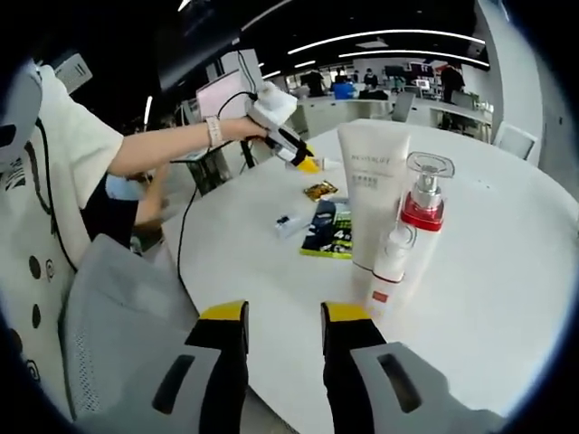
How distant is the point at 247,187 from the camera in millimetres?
537

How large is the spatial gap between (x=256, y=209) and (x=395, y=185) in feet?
1.092

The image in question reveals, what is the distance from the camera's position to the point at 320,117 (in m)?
2.587

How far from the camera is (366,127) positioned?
0.125m

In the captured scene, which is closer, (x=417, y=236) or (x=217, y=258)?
(x=417, y=236)

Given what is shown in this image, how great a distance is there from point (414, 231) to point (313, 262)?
0.568ft

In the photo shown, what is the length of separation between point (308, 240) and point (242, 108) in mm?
557

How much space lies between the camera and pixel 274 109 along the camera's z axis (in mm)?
294

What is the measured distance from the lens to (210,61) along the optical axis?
46.6 centimetres

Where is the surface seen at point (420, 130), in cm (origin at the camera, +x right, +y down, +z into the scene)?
(64.0, -41.7, 67.7)

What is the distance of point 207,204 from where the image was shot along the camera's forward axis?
51.5cm

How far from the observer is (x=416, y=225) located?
123 mm

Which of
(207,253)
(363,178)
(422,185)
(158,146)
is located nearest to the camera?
(422,185)

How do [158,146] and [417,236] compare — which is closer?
[417,236]

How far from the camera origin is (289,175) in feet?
1.740

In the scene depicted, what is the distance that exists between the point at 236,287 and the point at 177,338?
0.422ft

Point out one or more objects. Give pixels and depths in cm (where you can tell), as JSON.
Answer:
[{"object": "small white sachet", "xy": [288, 221], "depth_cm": 36.4}, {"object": "grey chair", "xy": [109, 334]}, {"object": "white tube", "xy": [374, 203], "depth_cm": 15.3}, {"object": "small white bottle", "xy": [389, 267], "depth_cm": 12.9}, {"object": "pump bottle", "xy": [422, 217], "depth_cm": 11.8}, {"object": "gold sachet", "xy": [318, 191], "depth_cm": 42.4}]

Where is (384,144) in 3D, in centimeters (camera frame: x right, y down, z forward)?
(7.4, -5.5, 12.2)
